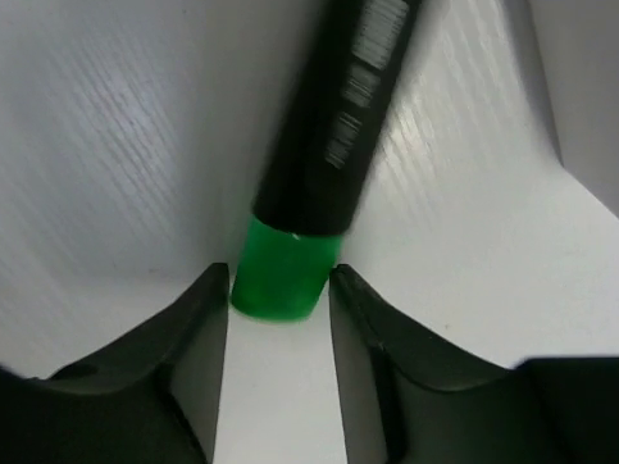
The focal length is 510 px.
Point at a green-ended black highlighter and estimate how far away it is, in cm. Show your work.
Position in the image: (317, 173)
Opposite edges: (290, 103), (380, 133)
Size in pixels = √((380 - 290)² + (133 - 103)²) = 95 px
Actual size ≈ 2.3 cm
Depth = focal length · actual size / size in pixels = 510 · 2.3 / 95 = 12.3 cm
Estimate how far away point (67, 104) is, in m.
0.121
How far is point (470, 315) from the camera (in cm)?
16.5
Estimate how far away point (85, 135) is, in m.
0.125
